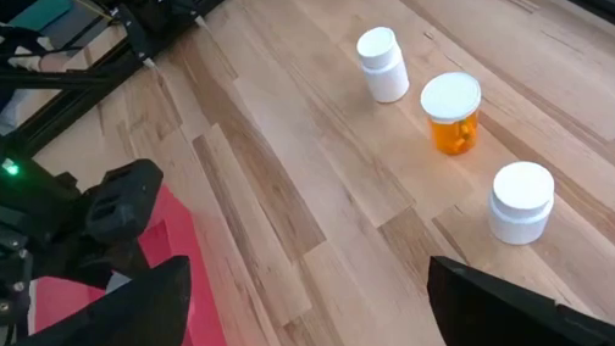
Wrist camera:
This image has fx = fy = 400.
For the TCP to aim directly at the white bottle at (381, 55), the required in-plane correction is 8 centimetres to the right and 5 centimetres up.
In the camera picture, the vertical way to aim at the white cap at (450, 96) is up.
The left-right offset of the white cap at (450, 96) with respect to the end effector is 13 centimetres to the right.
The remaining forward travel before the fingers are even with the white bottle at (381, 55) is 29 centimetres.
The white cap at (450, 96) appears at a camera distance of 32 centimetres.
